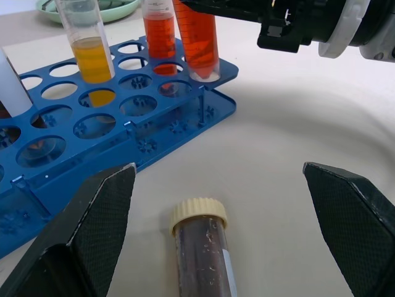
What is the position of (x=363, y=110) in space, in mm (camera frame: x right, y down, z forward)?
(170, -40, 247)

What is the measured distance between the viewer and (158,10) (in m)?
0.213

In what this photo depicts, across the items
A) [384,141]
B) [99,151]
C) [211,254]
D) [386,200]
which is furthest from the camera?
[384,141]

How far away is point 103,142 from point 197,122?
9.8cm

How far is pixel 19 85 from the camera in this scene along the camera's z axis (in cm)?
17.0

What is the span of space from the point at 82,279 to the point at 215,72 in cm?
18.5

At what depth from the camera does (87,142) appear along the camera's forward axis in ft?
0.509

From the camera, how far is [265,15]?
0.480ft

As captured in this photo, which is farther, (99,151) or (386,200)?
(99,151)

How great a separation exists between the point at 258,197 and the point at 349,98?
0.173 m

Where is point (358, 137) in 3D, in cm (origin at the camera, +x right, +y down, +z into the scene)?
(14.7, -1.1, 22.1)

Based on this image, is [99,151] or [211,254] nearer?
[211,254]

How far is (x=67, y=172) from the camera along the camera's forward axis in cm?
15.2

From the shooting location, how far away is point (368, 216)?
0.211 ft

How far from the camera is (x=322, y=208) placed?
0.294 feet

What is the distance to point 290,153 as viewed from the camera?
207mm

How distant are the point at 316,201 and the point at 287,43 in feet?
0.360
